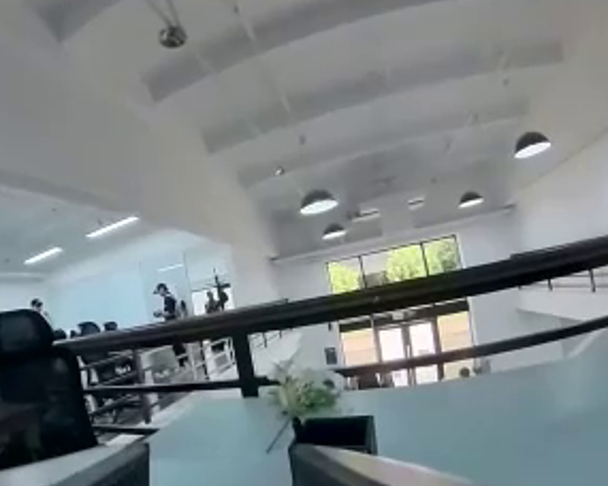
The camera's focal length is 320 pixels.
| more remote of the point at column 148, row 156 and the holder seen at column 336, row 433 | The point at column 148, row 156. |
